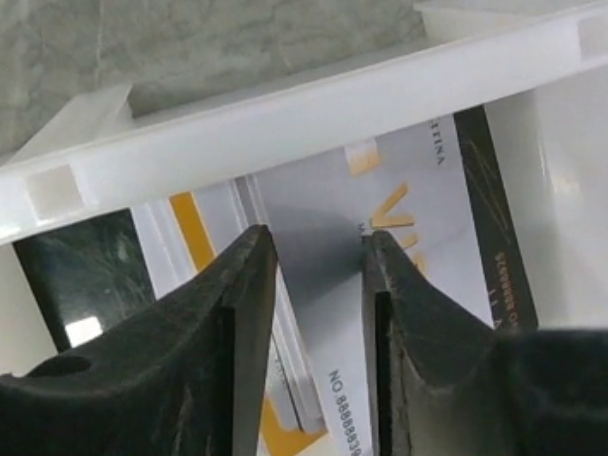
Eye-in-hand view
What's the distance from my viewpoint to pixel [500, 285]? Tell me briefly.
Looking through the camera, pixel [500, 285] is about 186 mm away.

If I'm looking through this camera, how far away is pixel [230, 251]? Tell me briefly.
Pixel [230, 251] sits 130 mm from the camera.

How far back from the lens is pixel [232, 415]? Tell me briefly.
The image puts pixel [232, 415] at a depth of 101 mm.

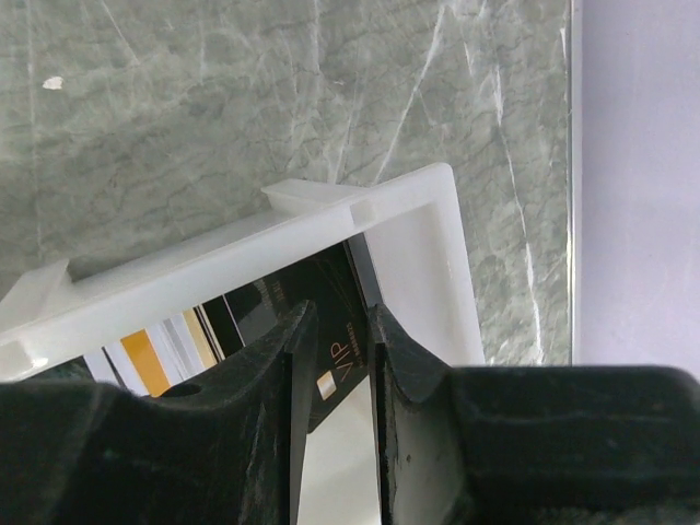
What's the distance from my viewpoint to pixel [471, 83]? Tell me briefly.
Looking through the camera, pixel [471, 83] is about 229 mm away.

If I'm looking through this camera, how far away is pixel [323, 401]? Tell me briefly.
Pixel [323, 401] sits 191 mm from the camera.

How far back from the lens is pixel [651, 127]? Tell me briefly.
The image puts pixel [651, 127] at a depth of 282 mm.

